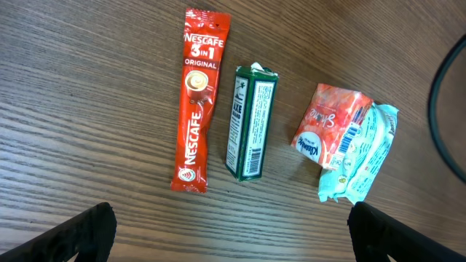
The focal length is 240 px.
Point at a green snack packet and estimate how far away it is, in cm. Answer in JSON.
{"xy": [256, 79], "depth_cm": 18.0}
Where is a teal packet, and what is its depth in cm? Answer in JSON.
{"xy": [346, 182], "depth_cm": 26.2}
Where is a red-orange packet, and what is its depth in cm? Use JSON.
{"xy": [206, 22], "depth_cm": 17.7}
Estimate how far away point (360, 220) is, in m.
0.088
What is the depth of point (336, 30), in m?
0.232
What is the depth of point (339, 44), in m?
0.238
